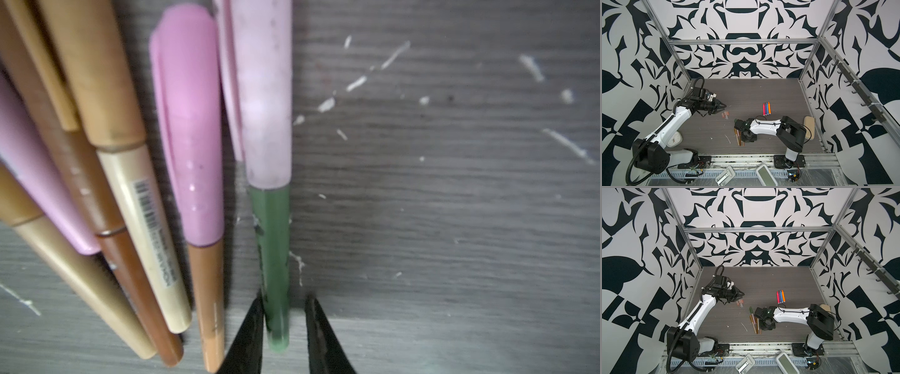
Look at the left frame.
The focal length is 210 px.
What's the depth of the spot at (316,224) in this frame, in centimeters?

7.6 centimeters

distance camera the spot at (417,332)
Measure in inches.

3.8 inches

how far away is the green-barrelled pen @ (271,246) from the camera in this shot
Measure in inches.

2.7 inches

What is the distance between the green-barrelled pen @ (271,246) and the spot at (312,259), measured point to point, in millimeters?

23 millimeters

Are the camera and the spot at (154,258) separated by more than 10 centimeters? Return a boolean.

False

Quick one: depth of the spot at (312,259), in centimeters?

8.3 centimeters

